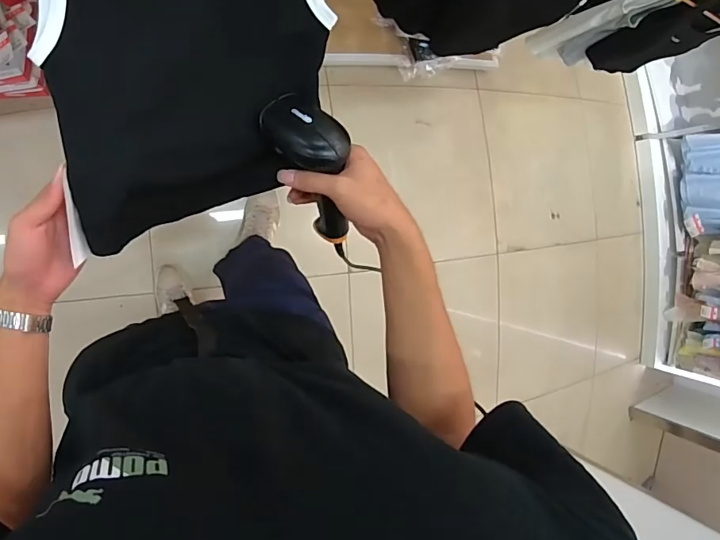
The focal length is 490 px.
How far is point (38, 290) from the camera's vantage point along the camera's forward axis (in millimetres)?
361

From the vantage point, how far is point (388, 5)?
2.516 ft

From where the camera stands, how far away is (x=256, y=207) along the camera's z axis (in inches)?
50.94

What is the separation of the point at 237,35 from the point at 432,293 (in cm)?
32.2

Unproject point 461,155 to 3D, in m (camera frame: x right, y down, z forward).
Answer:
(0.350, -0.367, 1.567)

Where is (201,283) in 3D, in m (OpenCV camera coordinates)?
(-0.431, 0.037, 1.279)

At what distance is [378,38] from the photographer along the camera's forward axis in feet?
4.46

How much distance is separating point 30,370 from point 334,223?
0.35 metres

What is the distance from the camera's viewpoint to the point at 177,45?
40.9cm

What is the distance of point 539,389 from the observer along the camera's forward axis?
67.33 inches

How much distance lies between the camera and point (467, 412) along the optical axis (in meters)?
0.48

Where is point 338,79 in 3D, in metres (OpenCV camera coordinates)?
(-0.043, -0.569, 1.398)

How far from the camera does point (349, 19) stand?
4.377 feet

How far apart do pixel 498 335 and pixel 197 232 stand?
1.06 m

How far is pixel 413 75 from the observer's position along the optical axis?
4.753 feet

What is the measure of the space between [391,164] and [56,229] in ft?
4.10

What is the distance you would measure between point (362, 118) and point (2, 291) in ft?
4.14
